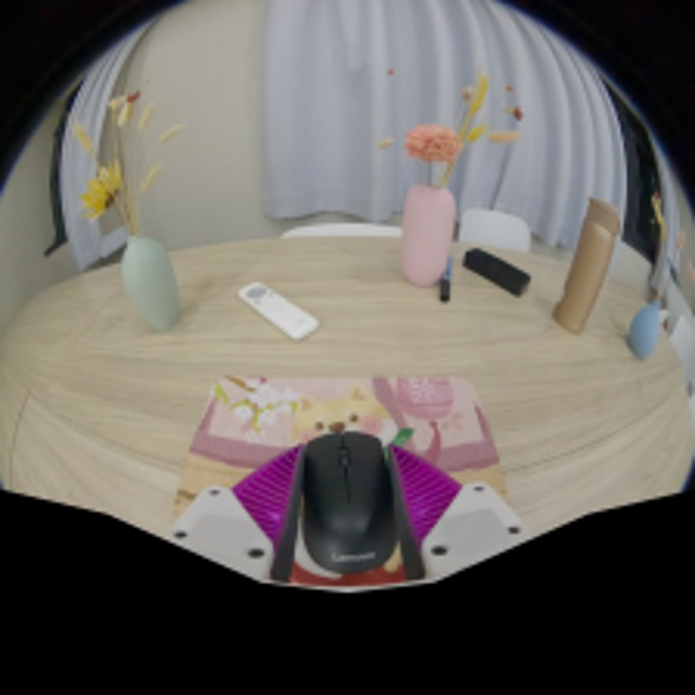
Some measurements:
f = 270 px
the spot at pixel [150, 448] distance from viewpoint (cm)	18.7
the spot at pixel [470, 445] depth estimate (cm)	19.8
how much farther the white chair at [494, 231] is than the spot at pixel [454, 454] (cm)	64.8
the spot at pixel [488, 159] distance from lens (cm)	70.1
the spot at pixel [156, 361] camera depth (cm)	26.9
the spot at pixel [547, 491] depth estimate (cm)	15.6
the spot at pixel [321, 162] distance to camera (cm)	73.8
